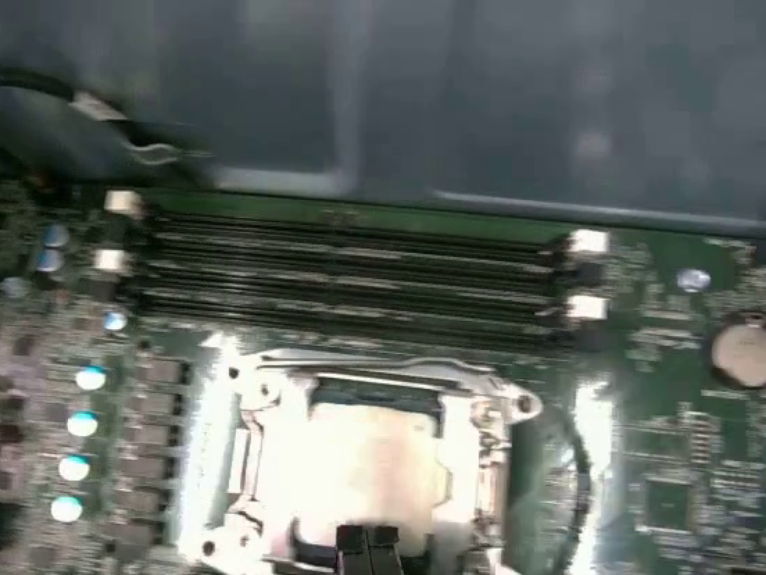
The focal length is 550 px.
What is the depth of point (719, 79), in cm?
11.5
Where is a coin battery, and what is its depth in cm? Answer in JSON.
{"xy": [744, 346], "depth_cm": 16.8}
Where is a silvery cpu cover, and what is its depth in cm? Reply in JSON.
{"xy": [487, 432], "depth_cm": 16.8}
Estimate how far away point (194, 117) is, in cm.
15.7
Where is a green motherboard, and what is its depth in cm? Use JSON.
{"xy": [682, 459], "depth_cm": 16.9}
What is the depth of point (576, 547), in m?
0.17
